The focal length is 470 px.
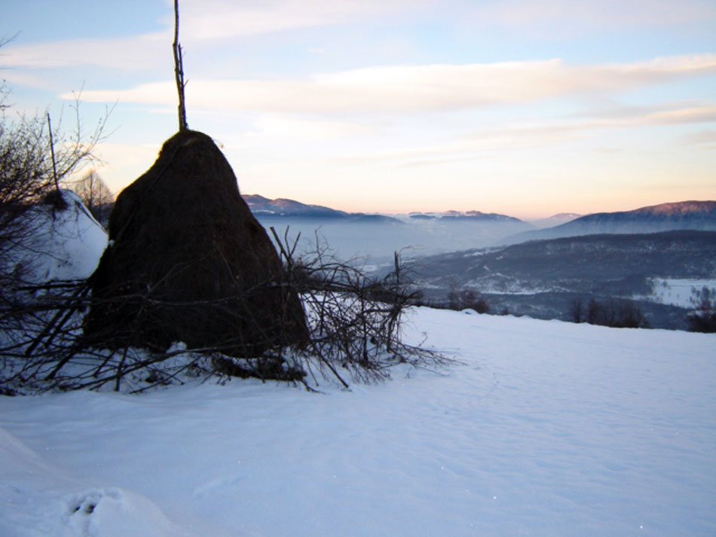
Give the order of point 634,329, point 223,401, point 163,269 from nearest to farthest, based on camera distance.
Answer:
point 223,401
point 163,269
point 634,329

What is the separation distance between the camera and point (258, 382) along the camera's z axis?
6.12 m

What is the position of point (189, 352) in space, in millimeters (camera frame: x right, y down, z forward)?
(-1966, 976, 5523)

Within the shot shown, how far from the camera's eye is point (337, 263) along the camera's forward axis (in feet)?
23.1

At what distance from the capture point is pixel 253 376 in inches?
247

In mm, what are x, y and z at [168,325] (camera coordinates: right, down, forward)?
(-2347, 709, 5859)

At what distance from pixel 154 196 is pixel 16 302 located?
2180mm

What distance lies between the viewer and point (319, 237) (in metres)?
7.46

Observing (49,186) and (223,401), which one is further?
(49,186)

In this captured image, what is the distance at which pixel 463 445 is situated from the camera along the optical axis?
4.83 m

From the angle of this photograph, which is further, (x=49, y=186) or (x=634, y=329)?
(x=634, y=329)

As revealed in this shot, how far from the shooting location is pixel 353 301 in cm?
722

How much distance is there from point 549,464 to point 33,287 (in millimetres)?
6248

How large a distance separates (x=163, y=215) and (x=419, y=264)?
418 cm

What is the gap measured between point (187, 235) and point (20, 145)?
3.97 meters

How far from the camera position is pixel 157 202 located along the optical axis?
265 inches

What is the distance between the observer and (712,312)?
38.8 m

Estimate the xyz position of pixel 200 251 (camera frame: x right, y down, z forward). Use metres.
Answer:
(-2.15, -0.24, 6.43)

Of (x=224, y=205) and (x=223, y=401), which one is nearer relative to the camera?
(x=223, y=401)

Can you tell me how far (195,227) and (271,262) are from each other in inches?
47.1

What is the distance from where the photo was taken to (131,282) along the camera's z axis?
6051mm

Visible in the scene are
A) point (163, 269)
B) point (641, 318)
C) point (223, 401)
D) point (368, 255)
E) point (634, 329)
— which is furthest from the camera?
point (641, 318)

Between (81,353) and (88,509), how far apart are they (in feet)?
12.4
